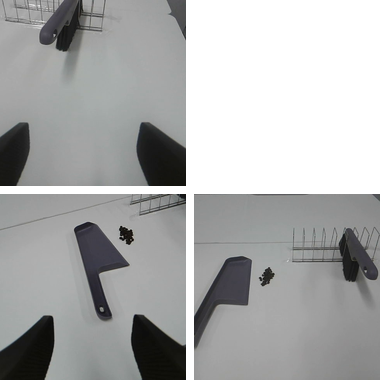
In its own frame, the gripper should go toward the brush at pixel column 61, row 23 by 1 inch left and 2 inches up.
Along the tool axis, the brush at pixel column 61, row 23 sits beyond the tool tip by 9 inches.
